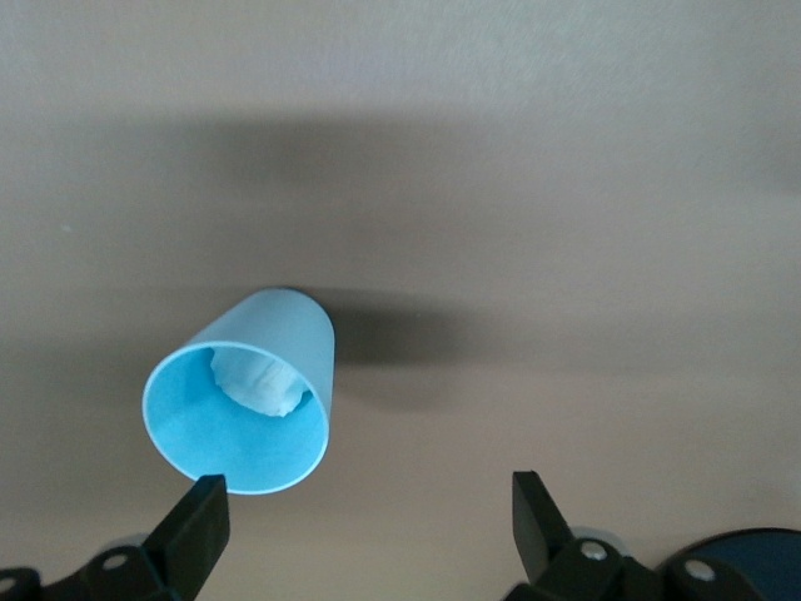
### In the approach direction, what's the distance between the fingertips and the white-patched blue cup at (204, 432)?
Looks like 0.068 metres.

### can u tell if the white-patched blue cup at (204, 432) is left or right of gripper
Easy: left.

